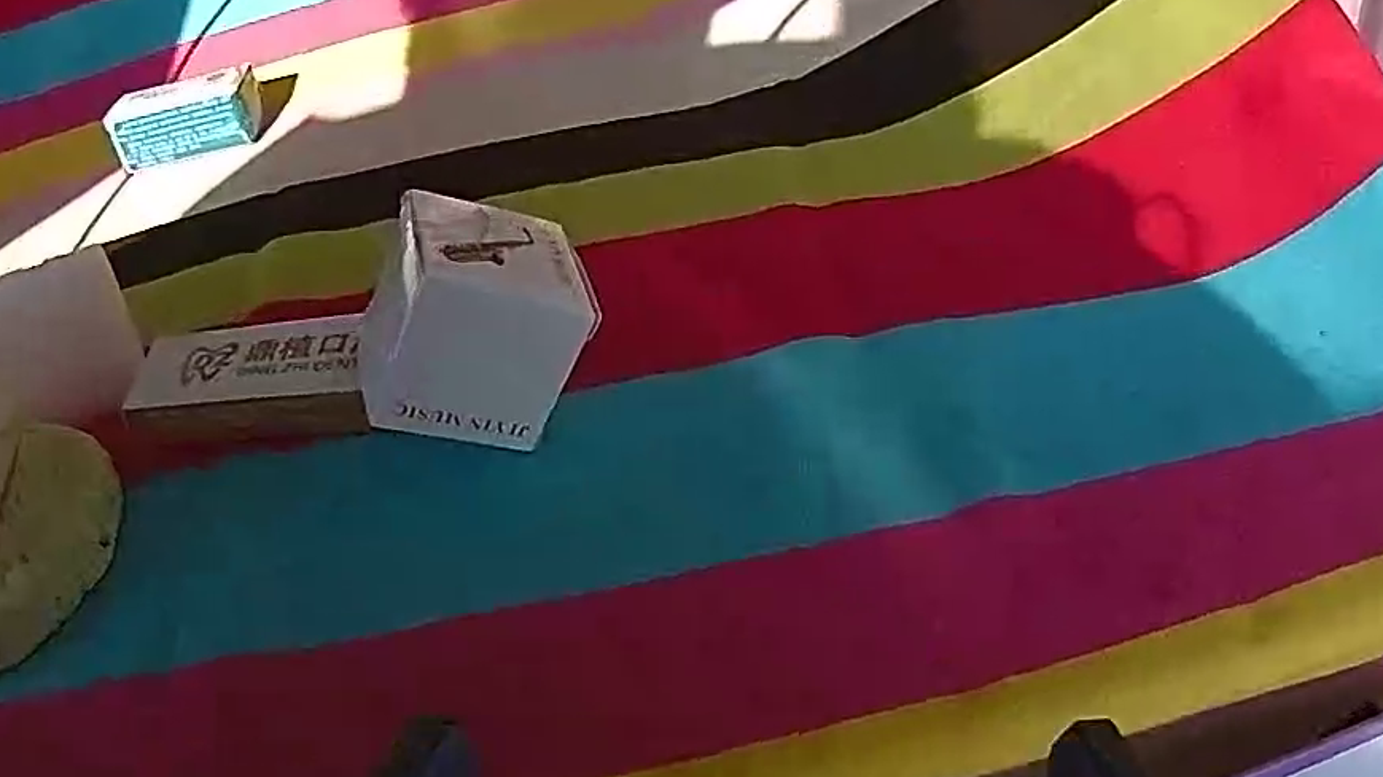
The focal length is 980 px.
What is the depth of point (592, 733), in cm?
16.6
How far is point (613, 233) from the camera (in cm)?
27.9
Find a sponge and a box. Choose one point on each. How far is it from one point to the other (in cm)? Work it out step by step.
Sponge: pixel (53, 540), depth ≈ 18.4 cm
Box: pixel (486, 309), depth ≈ 18.9 cm
Gap across the image ≈ 11.8 cm
Depth gap = 18.9 - 18.4 = 0.5 cm
Total distance = √(gap across the image² + depth gap²) = √(11.8² + 0.5²) = 11.8 cm
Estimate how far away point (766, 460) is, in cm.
21.2
